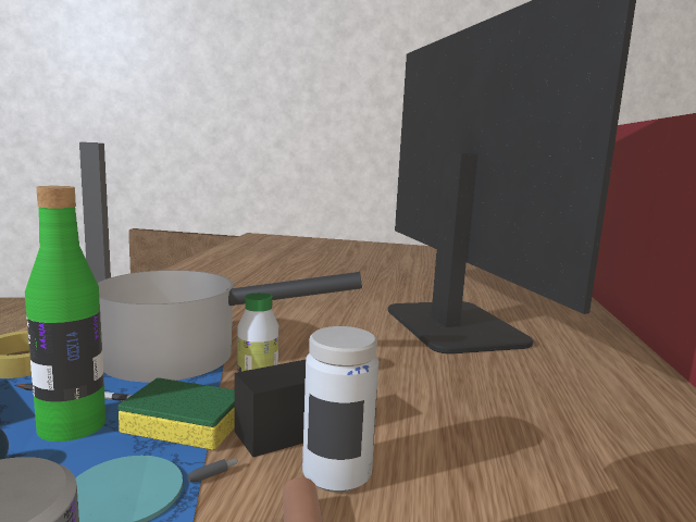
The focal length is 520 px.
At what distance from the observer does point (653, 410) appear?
59.9 cm

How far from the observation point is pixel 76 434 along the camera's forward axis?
0.484 m

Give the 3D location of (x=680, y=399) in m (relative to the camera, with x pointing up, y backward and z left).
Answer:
(-0.168, -0.630, -0.402)

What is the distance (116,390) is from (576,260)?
53.1 centimetres

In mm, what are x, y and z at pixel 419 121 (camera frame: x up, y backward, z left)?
(262, -975, -133)

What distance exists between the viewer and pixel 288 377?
0.494 metres

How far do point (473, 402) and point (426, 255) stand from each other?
886mm

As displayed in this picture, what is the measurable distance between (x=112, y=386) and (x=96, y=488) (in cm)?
19.6

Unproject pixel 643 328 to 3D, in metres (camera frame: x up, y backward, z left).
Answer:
(-0.109, -0.834, -0.473)

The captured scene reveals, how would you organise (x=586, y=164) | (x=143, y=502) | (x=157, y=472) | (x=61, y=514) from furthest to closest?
(x=586, y=164), (x=157, y=472), (x=143, y=502), (x=61, y=514)

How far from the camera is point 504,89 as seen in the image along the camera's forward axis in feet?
2.315

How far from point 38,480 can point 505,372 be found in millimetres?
569

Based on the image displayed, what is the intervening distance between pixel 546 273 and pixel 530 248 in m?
0.044

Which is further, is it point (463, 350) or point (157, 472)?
point (463, 350)

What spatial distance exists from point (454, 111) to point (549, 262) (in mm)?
338

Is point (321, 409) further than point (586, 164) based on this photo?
No

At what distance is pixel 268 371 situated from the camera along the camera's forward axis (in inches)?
19.91

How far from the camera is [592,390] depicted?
64.3cm

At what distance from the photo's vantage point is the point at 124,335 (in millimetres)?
595

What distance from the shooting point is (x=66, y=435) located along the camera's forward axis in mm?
480

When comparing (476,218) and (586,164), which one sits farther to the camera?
(476,218)

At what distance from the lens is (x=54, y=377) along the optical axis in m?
0.467

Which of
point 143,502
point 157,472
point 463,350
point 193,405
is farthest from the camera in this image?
point 463,350
